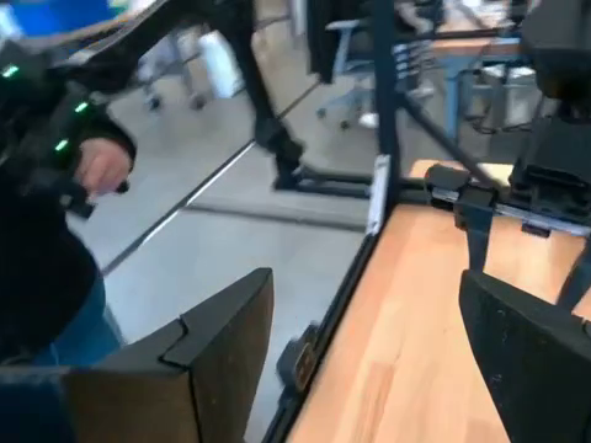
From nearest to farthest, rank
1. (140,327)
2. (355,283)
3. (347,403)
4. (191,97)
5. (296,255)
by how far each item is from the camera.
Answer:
(347,403) → (355,283) → (140,327) → (296,255) → (191,97)

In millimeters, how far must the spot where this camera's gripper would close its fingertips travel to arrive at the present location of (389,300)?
524

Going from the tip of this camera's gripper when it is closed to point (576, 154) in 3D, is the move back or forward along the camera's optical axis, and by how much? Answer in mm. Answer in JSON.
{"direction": "forward", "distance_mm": 119}

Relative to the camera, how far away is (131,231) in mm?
2561

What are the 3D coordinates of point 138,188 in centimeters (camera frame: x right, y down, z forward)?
(-114.1, -24.0, 304.5)

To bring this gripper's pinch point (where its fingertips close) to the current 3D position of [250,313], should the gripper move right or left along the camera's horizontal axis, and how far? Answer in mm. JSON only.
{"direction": "left", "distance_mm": 30}

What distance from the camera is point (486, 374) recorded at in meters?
0.088

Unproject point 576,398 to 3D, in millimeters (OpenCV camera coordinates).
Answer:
(45, 28, 59)

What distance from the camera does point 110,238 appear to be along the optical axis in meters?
2.554

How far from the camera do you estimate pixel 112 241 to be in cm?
250.8

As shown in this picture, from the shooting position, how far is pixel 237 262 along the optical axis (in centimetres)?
211.6

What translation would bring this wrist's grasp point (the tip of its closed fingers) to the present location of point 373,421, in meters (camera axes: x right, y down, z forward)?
(0.071, 0.216, 0.353)

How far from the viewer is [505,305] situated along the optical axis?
0.259 feet

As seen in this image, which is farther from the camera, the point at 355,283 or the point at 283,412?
the point at 355,283

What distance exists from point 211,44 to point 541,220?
417.8cm

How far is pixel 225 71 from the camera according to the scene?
4112 millimetres

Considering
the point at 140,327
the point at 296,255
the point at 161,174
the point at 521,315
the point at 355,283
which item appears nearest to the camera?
the point at 521,315

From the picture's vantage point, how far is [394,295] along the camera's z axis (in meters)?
0.610

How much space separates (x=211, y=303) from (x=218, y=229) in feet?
7.725

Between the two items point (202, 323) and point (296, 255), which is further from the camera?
point (296, 255)

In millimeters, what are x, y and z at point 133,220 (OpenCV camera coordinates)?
(-1030, -4, 2669)

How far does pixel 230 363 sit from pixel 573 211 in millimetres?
280

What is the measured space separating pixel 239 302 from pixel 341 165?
2.667 metres

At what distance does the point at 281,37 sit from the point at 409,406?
568.5cm

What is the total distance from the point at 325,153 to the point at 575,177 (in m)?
2.713

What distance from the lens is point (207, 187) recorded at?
9.340ft

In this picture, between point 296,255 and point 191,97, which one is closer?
point 296,255
